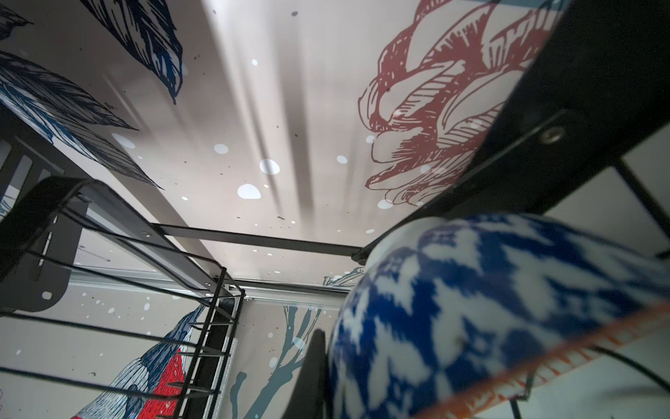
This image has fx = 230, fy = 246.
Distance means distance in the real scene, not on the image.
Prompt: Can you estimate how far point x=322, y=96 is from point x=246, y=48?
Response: A string stretched from point x=246, y=48 to point x=322, y=96 would measure 6.0 cm.

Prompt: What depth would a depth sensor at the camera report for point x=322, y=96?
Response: The camera is separated from point x=322, y=96 by 18.6 cm.

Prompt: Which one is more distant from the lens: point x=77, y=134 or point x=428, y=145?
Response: Depth comparison of point x=77, y=134 and point x=428, y=145: the farther is point x=77, y=134.

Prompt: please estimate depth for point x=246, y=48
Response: The distance from the camera to point x=246, y=48 comes out to 16.4 cm.

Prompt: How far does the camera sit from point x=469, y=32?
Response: From the viewpoint of this photo, point x=469, y=32 is 14.0 cm away.

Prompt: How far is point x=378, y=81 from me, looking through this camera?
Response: Looking through the camera, point x=378, y=81 is about 17.1 cm away.

